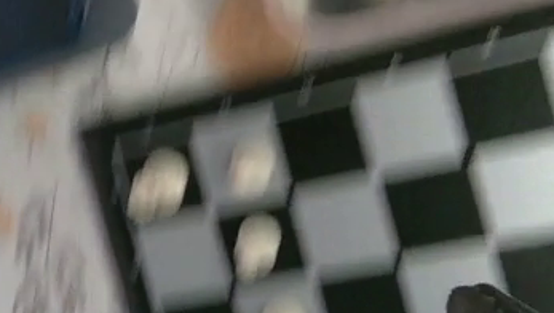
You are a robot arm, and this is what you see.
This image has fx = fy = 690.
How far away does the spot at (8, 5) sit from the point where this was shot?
0.284 metres

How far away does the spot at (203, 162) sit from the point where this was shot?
0.269 metres

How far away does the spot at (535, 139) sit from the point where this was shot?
0.253 metres

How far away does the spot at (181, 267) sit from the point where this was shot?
0.277 metres

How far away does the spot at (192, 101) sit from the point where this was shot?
0.266 metres

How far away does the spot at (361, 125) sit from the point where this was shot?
0.259 metres

